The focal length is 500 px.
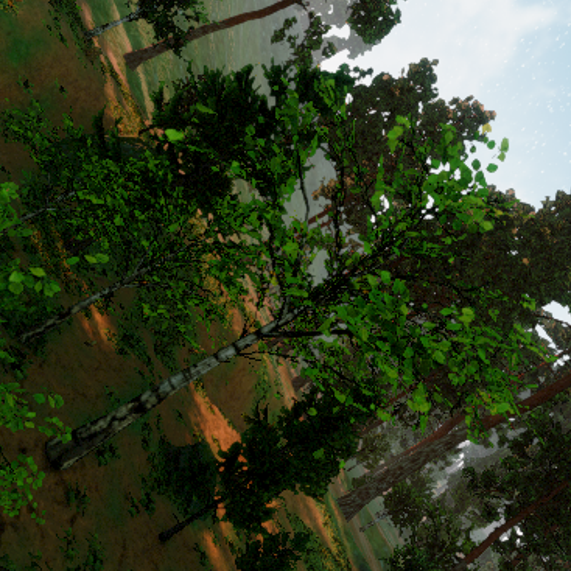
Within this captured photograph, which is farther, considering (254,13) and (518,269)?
(518,269)

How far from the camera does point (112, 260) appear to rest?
25514 mm

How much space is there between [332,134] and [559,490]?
3500 cm

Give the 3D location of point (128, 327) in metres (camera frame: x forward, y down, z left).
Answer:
(23.38, 1.92, 6.75)

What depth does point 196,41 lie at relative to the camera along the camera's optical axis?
57.8 m

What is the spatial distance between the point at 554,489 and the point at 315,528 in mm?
20256

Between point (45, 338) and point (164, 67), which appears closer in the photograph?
point (45, 338)

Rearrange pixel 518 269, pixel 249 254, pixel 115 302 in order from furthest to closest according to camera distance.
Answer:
pixel 518 269, pixel 115 302, pixel 249 254

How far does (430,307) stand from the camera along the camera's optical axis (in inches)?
1946

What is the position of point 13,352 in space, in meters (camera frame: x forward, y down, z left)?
(14.47, 1.82, 7.08)

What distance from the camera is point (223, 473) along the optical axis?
16.9m

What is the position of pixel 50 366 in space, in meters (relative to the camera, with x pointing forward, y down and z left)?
(15.89, 2.43, 6.77)

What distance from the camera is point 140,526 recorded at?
52.3 ft

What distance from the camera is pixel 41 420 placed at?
45.9 ft

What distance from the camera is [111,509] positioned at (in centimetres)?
1491

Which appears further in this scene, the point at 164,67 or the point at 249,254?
the point at 164,67

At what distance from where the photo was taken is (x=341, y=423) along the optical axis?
22.8 meters

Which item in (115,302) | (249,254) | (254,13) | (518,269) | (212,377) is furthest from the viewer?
(518,269)

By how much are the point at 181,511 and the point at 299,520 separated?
16.0m

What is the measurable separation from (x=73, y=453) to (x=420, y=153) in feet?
39.4

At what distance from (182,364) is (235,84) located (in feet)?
50.3

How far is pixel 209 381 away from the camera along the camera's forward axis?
31797 mm

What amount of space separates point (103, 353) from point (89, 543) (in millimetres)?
7896
